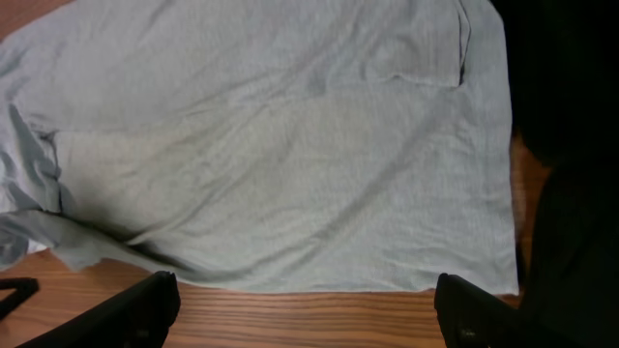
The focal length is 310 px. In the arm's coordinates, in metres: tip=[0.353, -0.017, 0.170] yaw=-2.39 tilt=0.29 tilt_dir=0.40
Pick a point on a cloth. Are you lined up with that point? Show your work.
Cloth: at (272, 134)
Going straight down, the gripper lands at: (367, 147)
Offset right in the image ≈ -0.085 m
Offset up in the image ≈ 0.006 m
Image right, in the arm's axes = (cos(yaw), sin(yaw)) = (cos(-2.39), sin(-2.39)) = (-0.731, -0.683)
Image up, in the arm's axes = (-sin(yaw), cos(yaw)) = (0.683, -0.731)
Move = offset right * image right + offset up * image up = -0.085 * (-0.731, -0.683) + 0.006 * (0.683, -0.731) = (0.066, 0.054) m
New position = tip + move = (0.353, -0.017) + (0.066, 0.054) = (0.419, 0.037) m
Distance to move = sqrt(0.066^2 + 0.054^2) = 0.085 m
Lined up (within 0.02 m)? 0.085 >= 0.02, so no
